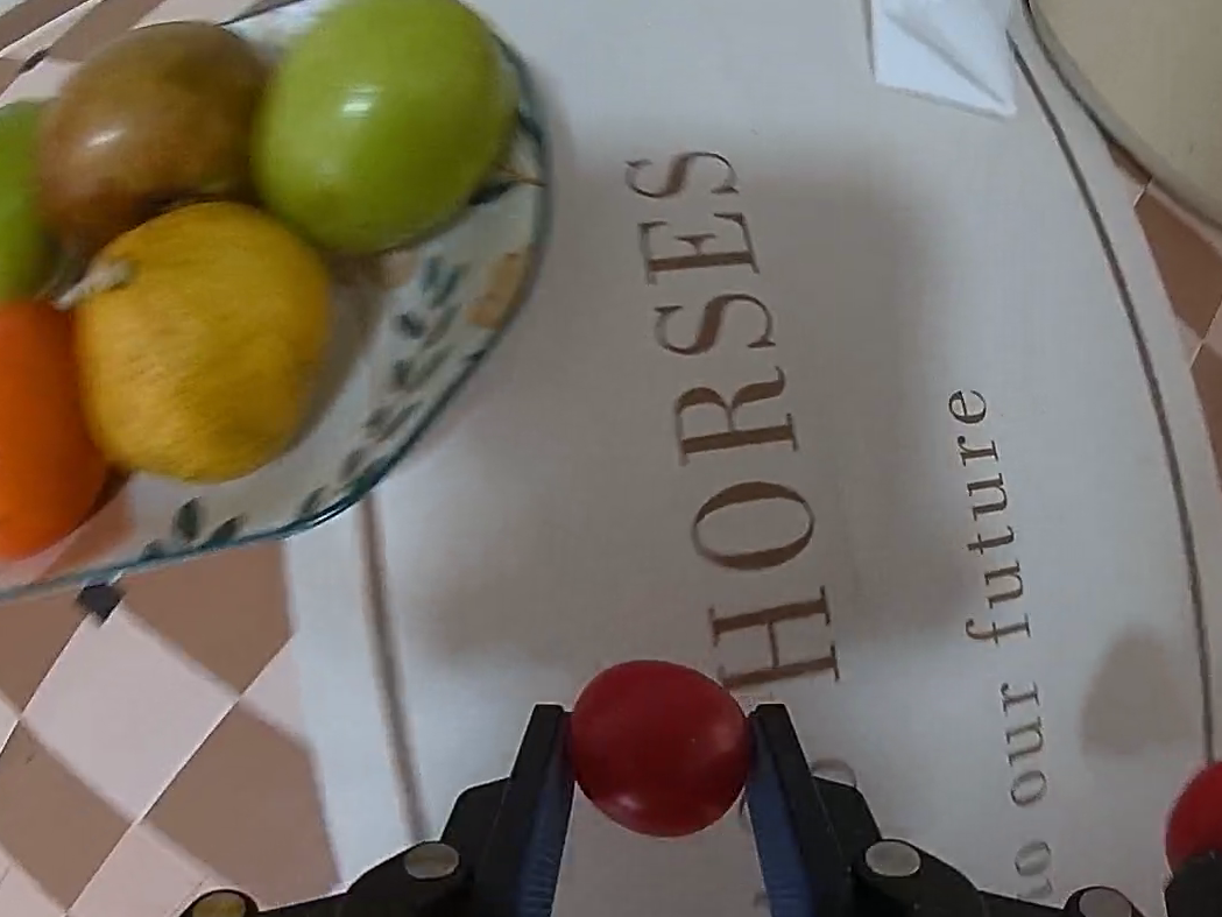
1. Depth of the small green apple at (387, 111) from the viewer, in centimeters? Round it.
11 cm
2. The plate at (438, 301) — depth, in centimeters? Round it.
15 cm
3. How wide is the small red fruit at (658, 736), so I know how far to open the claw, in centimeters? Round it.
3 cm
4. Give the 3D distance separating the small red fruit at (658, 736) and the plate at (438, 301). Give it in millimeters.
106 mm
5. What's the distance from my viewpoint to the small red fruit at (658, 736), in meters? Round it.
0.11 m
